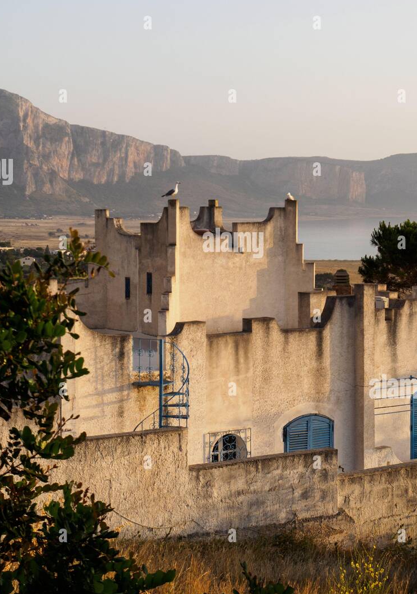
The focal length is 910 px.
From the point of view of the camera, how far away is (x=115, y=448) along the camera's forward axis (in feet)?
50.1

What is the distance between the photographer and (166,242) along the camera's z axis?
28.1 m

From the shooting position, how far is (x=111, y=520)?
15153mm

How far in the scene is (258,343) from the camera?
22.6 m

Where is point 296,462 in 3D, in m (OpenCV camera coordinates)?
(1.70, 3.21, 17.64)

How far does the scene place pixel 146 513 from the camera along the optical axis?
15662 mm

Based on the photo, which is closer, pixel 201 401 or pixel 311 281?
pixel 201 401

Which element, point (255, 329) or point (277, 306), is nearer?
point (255, 329)

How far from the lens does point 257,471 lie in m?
17.0

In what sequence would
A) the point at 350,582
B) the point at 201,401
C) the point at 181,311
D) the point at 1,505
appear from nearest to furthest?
1. the point at 1,505
2. the point at 350,582
3. the point at 201,401
4. the point at 181,311

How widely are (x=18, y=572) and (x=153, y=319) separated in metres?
22.6

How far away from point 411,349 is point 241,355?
19.8 feet

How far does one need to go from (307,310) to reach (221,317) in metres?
4.21

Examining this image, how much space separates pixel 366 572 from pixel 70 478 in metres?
4.92

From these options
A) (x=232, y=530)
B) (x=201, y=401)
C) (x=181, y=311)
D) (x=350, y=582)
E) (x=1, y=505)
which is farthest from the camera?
(x=181, y=311)

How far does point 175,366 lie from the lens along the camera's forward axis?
68.9 ft

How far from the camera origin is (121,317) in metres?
31.0

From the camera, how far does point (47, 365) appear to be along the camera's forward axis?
22.6 feet

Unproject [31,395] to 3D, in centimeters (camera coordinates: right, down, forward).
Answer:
(-137, 77, 714)

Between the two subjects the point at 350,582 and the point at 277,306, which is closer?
the point at 350,582

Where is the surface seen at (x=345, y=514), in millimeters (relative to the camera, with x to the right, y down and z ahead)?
(2767, 4398, 18417)

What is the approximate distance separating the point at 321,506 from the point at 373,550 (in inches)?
52.0

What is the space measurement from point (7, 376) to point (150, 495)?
917 centimetres
